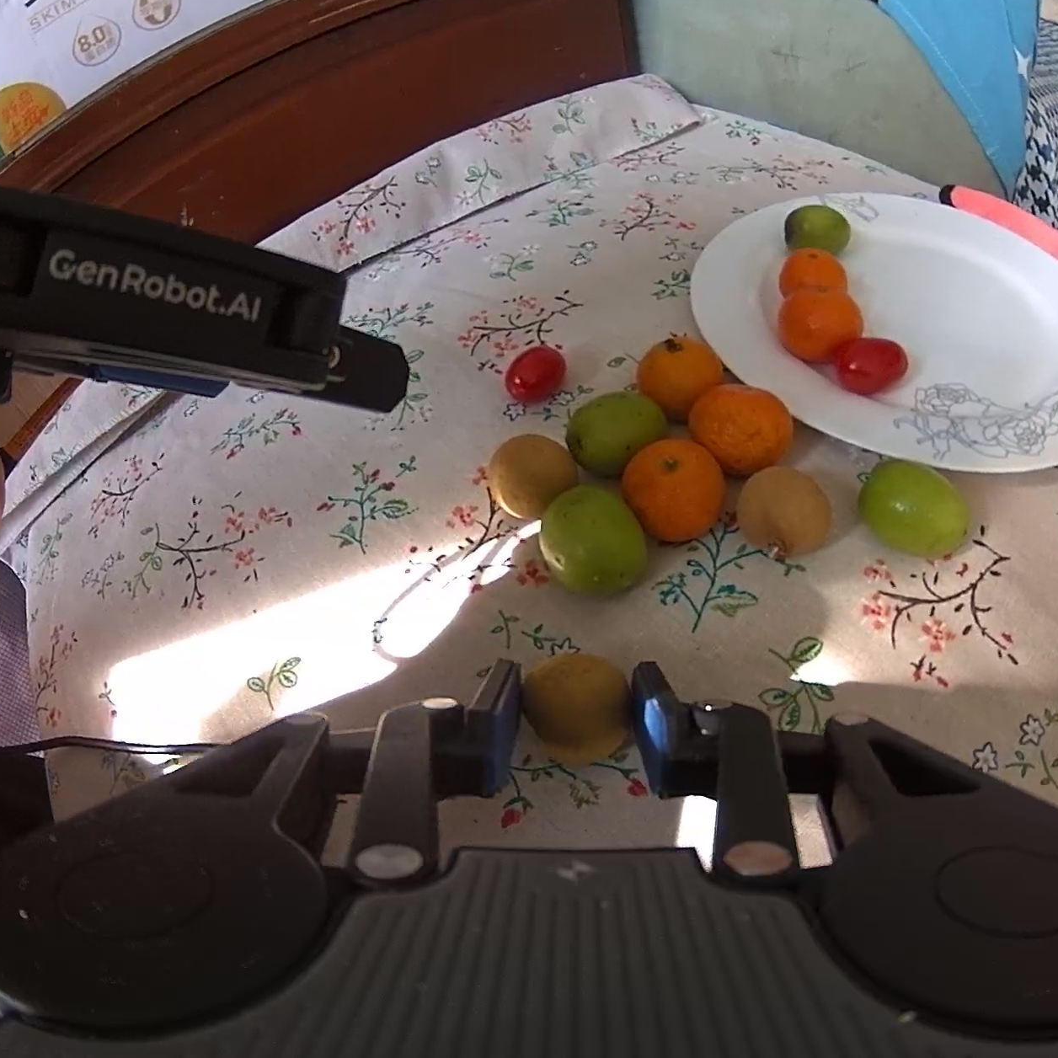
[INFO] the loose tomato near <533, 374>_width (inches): 1
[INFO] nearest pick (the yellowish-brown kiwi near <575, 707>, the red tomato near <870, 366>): yellowish-brown kiwi
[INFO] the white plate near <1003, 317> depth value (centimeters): 23
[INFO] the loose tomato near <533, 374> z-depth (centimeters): 24
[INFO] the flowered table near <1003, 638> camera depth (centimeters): 16
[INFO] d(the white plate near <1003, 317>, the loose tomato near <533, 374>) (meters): 0.22
